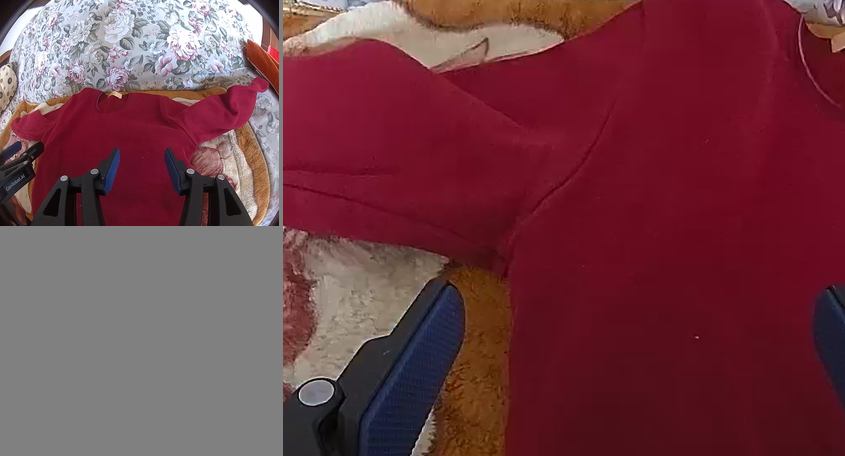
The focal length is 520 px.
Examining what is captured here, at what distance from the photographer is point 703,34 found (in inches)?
9.99

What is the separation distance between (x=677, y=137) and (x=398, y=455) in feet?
0.58

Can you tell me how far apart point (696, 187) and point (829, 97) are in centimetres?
11.1

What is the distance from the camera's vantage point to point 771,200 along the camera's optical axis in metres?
0.21

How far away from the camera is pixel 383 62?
26.1cm

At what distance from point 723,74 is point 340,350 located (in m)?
0.22

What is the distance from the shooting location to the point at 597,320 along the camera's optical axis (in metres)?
0.18

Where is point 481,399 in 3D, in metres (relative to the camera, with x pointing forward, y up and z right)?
(0.190, -0.066, -0.033)

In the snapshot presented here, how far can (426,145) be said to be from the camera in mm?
233

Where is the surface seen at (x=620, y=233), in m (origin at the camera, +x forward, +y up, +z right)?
(0.196, -0.002, 0.021)

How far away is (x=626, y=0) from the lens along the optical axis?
32.7cm

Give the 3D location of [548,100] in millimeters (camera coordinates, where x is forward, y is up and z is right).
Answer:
(259, 65, -8)

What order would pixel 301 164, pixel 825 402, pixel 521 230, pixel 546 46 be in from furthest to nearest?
pixel 546 46 → pixel 301 164 → pixel 521 230 → pixel 825 402

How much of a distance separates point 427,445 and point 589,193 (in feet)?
0.39

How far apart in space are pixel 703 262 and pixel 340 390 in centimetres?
14.3

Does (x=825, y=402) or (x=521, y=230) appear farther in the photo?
(x=521, y=230)

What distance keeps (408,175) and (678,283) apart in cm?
12.7

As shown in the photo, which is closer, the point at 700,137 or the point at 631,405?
the point at 631,405

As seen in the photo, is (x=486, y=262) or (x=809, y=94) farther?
(x=809, y=94)

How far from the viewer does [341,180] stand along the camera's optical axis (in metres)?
0.23

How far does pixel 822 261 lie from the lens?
0.19 meters

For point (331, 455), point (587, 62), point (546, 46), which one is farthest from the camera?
point (546, 46)

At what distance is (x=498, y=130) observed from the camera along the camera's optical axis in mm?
234
